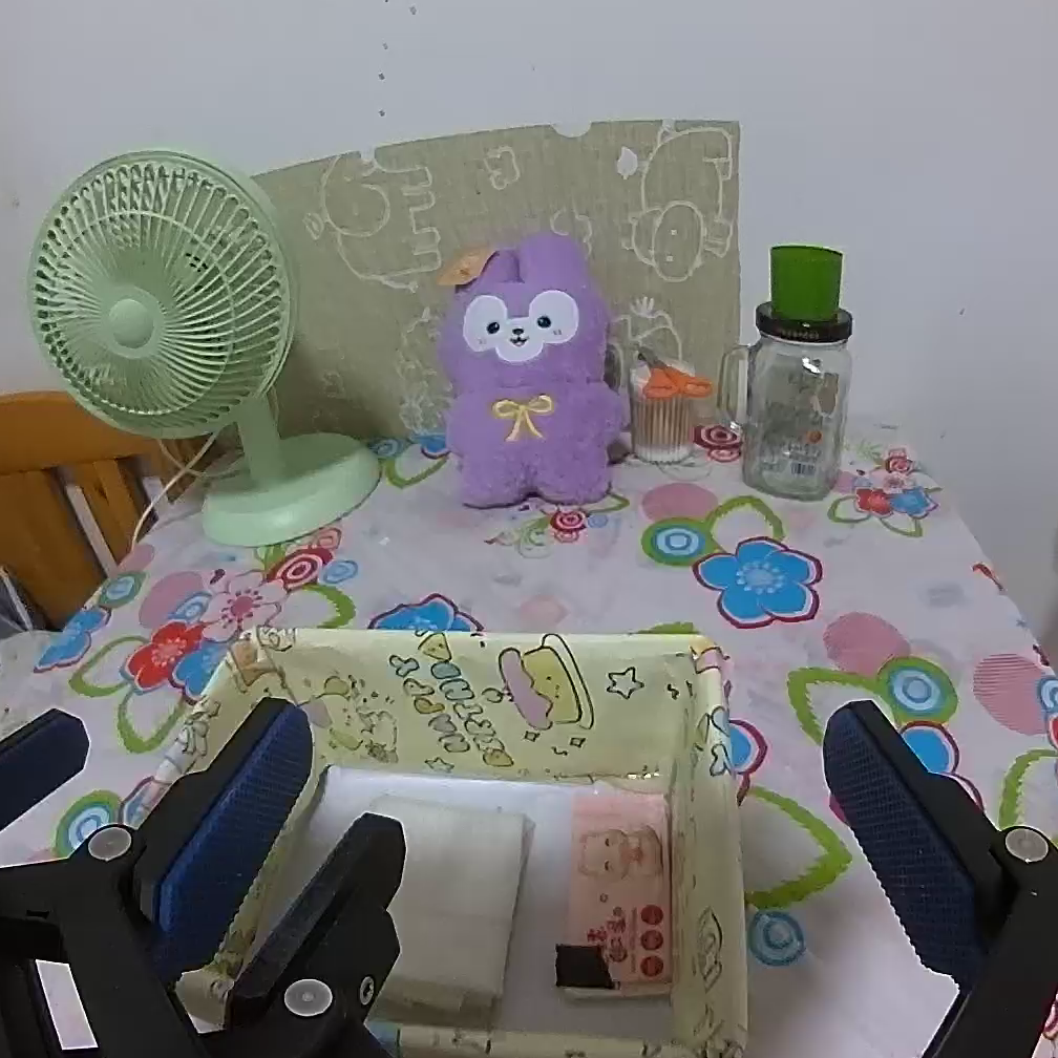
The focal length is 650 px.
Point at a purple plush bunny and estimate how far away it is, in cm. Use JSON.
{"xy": [525, 384], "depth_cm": 46.8}
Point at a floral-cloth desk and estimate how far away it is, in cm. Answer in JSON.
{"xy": [886, 626], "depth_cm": 35.3}
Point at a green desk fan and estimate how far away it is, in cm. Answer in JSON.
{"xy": [172, 353], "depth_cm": 35.8}
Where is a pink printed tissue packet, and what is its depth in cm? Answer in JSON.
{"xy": [619, 898], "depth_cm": 22.1}
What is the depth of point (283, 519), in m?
0.490
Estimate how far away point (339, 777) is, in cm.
28.5
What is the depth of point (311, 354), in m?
0.591
